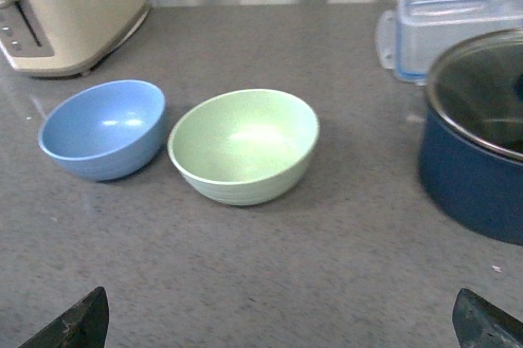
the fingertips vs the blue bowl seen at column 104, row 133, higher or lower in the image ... lower
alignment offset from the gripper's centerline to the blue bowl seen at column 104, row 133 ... left 161 mm / down 100 mm
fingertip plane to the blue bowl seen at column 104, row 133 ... 378 mm
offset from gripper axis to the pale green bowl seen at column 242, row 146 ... left 4 mm / down 92 mm
